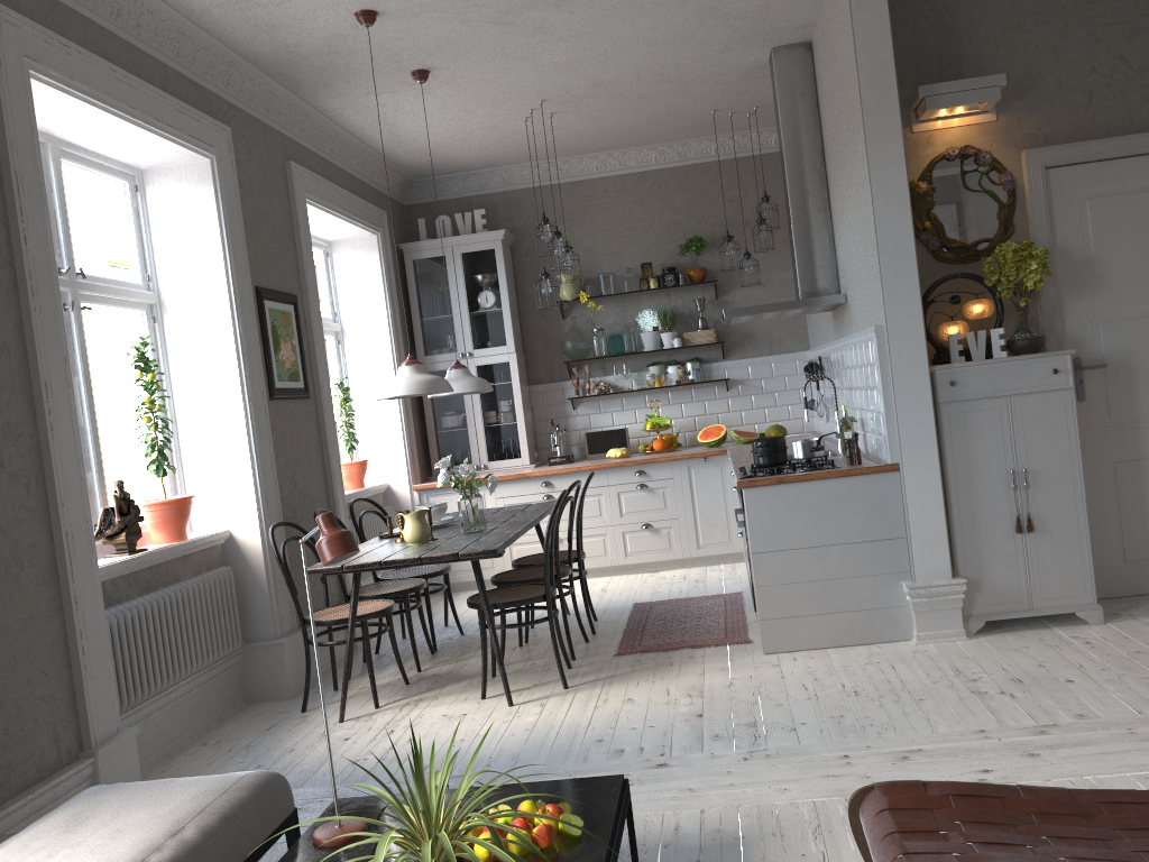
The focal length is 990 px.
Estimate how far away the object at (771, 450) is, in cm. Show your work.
Opposite edges: (752, 452), (786, 452)
Real span ≈ 17.6 cm
Span in the image = 786 − 752 = 34 px
Depth = focal length × real span ÷ span in the image = 990 × 17.6 ÷ 34 = 512.5 cm
